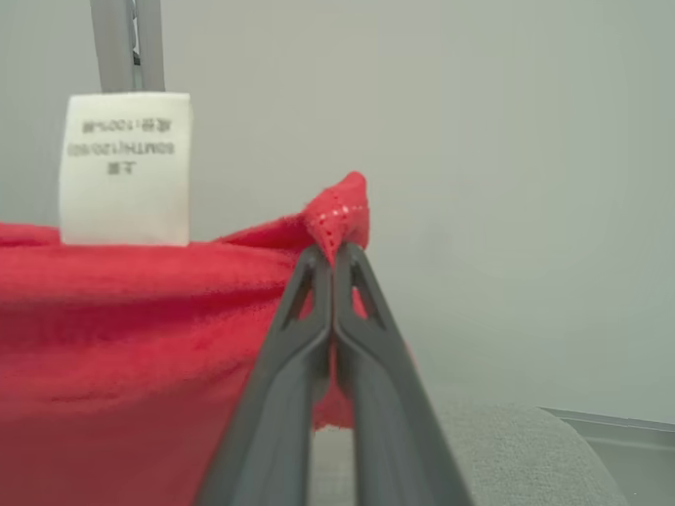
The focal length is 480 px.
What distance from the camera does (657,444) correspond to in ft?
3.03

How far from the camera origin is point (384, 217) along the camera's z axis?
2.201 feet

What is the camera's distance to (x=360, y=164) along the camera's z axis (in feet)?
2.07

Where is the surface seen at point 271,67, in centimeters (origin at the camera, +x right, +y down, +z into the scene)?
(-8.0, -22.3, 56.3)

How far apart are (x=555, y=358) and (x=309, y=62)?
2.011 ft

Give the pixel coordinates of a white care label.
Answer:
[124,167]

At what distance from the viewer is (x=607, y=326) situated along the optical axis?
778 millimetres

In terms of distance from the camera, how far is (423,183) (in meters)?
0.65

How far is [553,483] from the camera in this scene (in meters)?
0.41

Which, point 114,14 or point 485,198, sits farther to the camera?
point 485,198

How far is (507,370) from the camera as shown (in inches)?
32.64

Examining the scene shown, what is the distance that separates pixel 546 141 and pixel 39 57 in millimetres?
634

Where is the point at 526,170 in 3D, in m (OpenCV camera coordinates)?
(0.247, -0.109, 0.637)

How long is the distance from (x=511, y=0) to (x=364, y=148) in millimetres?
236

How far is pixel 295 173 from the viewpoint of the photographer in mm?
636

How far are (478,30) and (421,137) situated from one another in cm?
13.9

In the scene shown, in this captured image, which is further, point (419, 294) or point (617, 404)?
point (617, 404)

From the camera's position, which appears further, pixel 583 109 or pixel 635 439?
pixel 635 439
